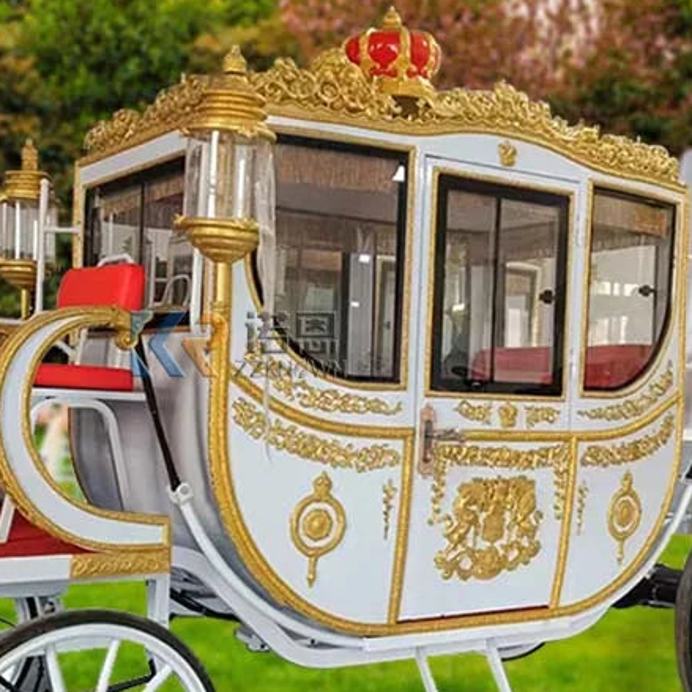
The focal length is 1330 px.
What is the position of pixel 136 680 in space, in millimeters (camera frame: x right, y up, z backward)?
(-518, -823, -3307)

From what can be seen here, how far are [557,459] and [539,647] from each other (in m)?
0.80

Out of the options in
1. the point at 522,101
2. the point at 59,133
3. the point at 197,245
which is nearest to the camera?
the point at 197,245

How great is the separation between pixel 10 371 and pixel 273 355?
661mm

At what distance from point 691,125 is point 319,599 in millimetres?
4385

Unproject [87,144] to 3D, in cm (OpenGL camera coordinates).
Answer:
(-80, 62, -404)

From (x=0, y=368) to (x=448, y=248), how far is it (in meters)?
1.23

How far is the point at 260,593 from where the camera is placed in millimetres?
3411

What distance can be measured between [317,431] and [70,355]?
0.94 meters

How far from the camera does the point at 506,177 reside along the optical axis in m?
3.61

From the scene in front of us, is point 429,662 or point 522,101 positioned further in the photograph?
point 429,662

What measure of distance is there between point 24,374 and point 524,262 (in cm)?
145

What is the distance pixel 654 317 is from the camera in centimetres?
409

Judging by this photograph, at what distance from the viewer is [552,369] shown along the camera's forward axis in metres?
3.77

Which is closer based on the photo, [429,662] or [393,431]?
[393,431]

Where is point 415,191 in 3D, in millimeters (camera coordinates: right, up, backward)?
(179, 400, -3426)

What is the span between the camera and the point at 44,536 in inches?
128

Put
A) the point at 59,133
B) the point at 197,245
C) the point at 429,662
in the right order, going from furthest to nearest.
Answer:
the point at 59,133, the point at 429,662, the point at 197,245

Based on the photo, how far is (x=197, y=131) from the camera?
300cm

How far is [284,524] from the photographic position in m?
3.33

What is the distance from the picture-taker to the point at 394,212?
3.42 m

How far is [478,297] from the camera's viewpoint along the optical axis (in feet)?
11.8

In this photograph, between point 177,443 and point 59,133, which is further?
point 59,133
